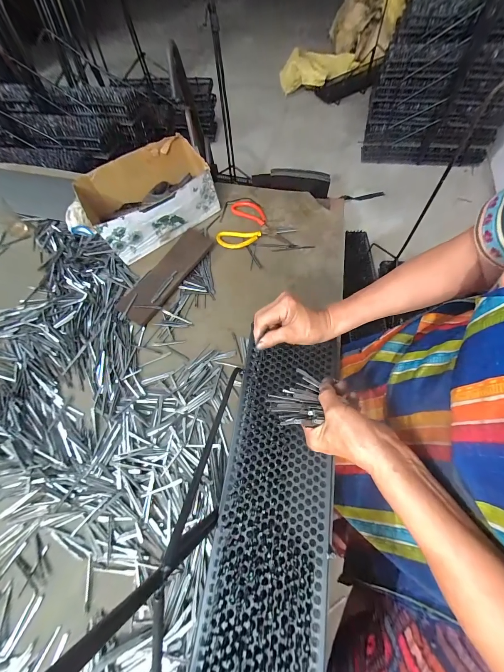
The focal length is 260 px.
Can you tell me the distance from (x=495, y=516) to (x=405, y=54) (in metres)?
1.557

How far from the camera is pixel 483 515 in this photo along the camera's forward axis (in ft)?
0.751

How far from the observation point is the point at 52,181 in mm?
770

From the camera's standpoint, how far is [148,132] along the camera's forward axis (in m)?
1.157

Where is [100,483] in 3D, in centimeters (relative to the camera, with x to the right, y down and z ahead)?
(-24.7, 24.1, 42.2)

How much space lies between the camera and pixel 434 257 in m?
0.336

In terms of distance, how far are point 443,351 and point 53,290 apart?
0.776 meters

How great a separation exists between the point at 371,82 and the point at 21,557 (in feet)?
8.104

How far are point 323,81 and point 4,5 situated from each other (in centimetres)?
155.6

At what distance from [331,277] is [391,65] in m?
1.174

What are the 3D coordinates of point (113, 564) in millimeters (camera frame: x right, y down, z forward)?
(-205, 339, 384)

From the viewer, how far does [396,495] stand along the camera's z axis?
246mm

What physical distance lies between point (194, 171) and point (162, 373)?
0.559 meters

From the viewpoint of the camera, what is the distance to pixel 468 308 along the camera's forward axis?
39.7 centimetres

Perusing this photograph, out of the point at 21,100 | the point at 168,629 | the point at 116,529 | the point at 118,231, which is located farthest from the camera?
the point at 21,100

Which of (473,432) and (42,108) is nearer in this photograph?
(473,432)

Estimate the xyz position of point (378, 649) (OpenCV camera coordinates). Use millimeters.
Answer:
(159, 393, 325)

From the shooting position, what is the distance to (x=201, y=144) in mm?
621

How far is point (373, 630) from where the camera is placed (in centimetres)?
34.4

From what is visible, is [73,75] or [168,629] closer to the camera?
[168,629]

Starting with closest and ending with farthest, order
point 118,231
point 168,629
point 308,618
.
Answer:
point 308,618 → point 168,629 → point 118,231

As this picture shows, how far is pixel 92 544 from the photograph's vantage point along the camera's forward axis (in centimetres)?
39.5

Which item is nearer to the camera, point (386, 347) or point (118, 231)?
point (386, 347)
